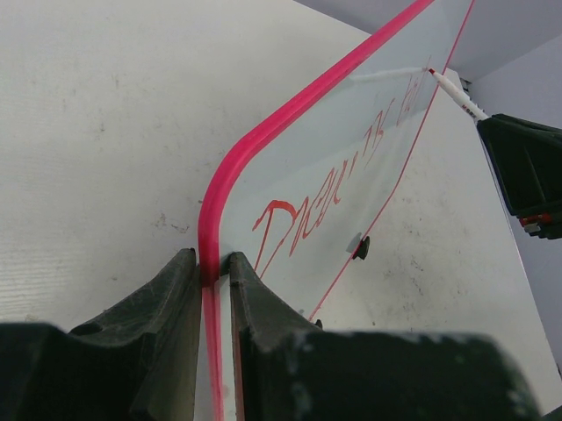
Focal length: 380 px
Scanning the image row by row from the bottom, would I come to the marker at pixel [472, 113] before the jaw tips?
No

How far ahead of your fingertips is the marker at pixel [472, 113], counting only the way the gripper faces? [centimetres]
Around 19.0 cm

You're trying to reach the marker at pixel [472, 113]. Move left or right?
Right

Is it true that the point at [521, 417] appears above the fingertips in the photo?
No

